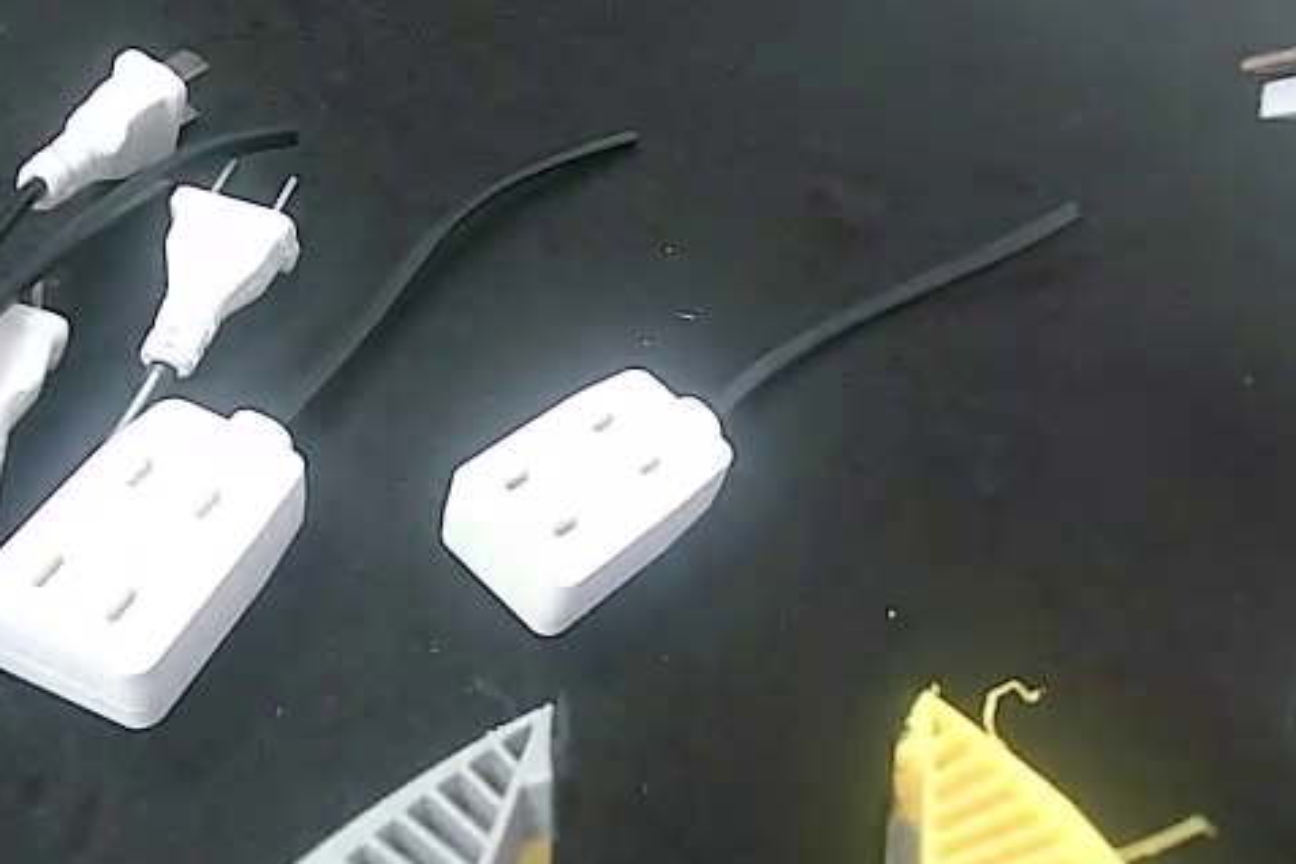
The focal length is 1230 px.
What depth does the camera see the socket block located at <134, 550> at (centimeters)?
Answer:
18.6 centimeters
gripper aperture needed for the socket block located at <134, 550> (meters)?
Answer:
0.033 meters
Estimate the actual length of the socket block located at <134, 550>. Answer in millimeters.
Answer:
55 millimeters
